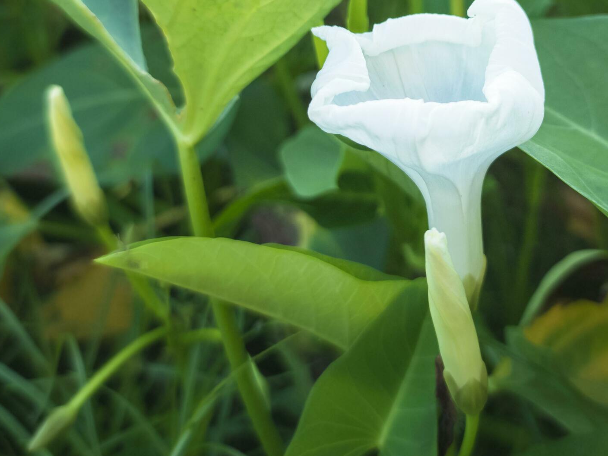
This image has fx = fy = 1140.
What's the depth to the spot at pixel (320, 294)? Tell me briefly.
The distance between the lens and the spot at pixel (320, 294) is 25.0 cm.
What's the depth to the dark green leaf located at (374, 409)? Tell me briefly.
The distance between the lens and the dark green leaf located at (374, 409) is 25.1 cm.
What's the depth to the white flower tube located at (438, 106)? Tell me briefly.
The distance between the lens and the white flower tube located at (438, 106) is 21.2 cm.
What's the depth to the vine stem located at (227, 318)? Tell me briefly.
The distance between the lens and the vine stem located at (227, 318) is 27.5 cm.
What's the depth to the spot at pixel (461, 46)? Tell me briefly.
The distance between the lens and the spot at pixel (461, 46) is 24.2 cm.
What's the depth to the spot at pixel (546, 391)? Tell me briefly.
The distance between the lens and the spot at pixel (546, 391) is 28.6 cm.
